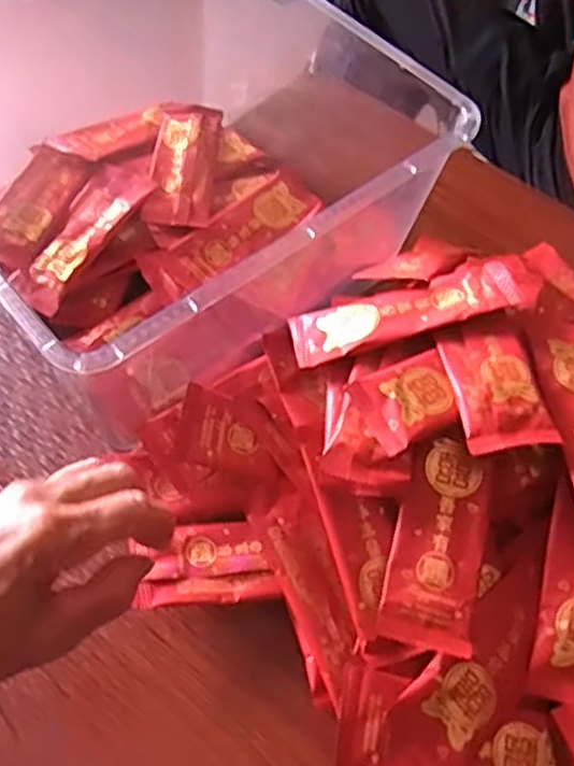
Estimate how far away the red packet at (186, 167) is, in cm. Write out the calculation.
Edges: (190, 107), (175, 227)
Real span ≈ 9.3 cm
Apparent span = √((190 - 175)² + (227 - 107)²) = 121 px
Focal length ≈ 740 px
Depth = focal length × real span / apparent span = 740 × 9.3 / 121 = 56.9 cm
